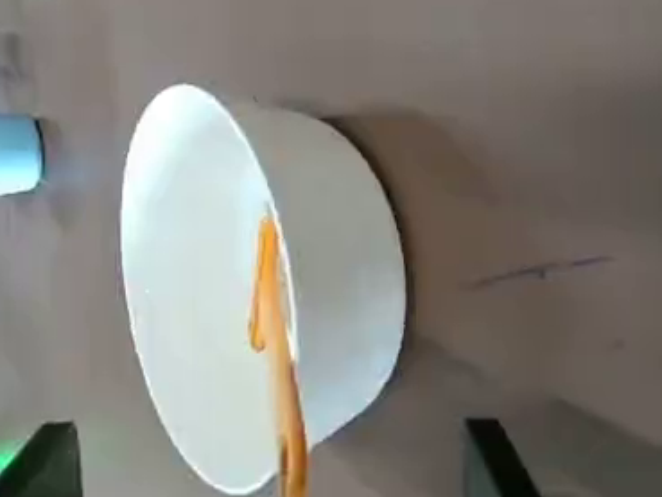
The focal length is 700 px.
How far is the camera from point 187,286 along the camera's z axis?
252mm

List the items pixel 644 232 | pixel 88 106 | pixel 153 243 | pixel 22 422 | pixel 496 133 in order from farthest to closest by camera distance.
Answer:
pixel 22 422 → pixel 88 106 → pixel 153 243 → pixel 496 133 → pixel 644 232

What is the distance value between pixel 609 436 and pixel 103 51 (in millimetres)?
335

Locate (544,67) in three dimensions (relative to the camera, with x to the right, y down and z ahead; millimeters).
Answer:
(47, -40, 149)

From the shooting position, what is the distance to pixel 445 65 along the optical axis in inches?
6.79

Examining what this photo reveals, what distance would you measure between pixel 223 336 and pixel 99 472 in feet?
1.001

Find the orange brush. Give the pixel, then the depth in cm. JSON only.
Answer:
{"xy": [282, 379], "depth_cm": 15.4}

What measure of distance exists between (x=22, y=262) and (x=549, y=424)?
580 millimetres

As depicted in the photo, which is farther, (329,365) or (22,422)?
(22,422)

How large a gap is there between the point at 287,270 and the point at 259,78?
11.3 centimetres

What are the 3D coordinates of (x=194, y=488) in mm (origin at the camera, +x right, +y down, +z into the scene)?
(-67, 118, 352)

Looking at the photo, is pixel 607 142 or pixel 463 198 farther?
pixel 463 198

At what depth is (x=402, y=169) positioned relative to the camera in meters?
0.191

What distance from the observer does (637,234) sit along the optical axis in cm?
13.9

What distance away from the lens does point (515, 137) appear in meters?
0.159

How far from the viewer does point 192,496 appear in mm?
353

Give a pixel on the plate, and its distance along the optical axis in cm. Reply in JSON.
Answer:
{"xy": [359, 270], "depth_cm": 17.5}

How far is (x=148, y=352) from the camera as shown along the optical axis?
0.248 metres

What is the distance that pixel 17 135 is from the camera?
0.504 meters
